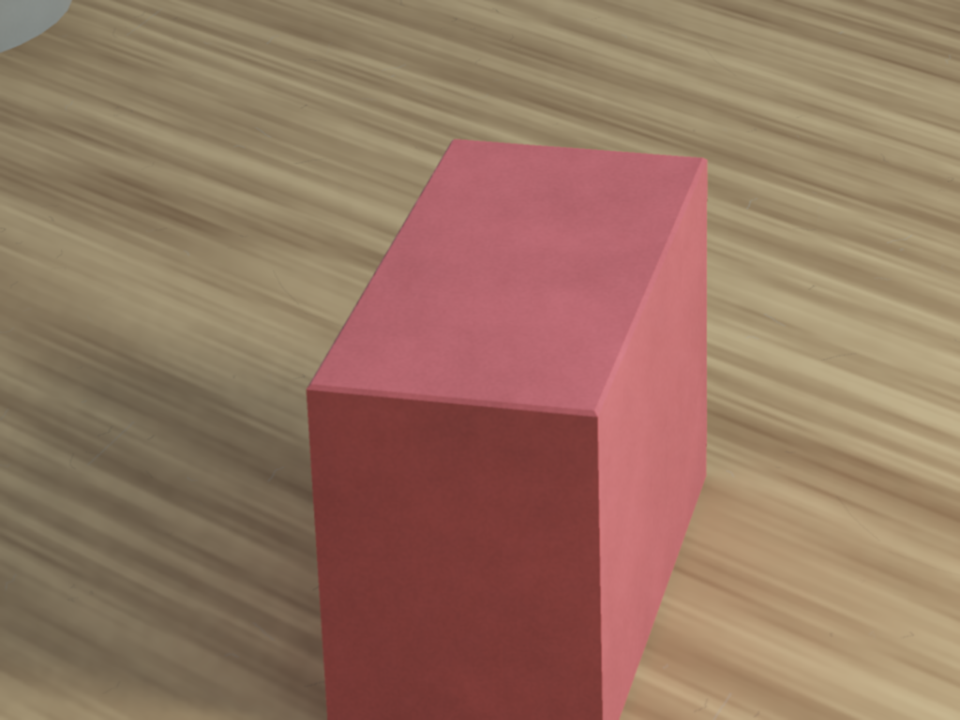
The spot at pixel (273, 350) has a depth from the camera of 78.8 cm.
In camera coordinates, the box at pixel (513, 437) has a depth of 60.6 cm.
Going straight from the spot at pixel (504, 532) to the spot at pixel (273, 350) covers 18.3 cm.
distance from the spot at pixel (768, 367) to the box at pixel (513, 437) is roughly 17.8 cm
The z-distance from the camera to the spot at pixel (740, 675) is 66.3 cm.
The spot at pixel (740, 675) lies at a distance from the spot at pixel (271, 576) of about 10.5 cm.
